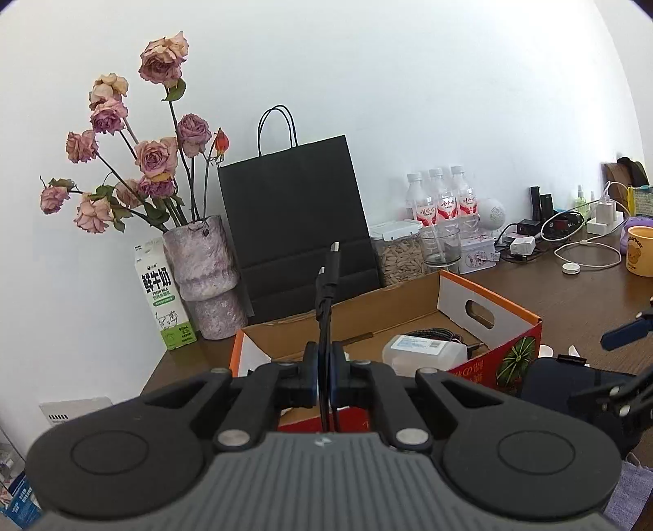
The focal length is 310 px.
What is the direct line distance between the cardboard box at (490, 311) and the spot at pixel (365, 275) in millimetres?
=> Approximately 282 mm.
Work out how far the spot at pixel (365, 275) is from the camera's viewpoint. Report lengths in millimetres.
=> Approximately 601 mm.
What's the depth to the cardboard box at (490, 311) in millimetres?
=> Approximately 360 mm.
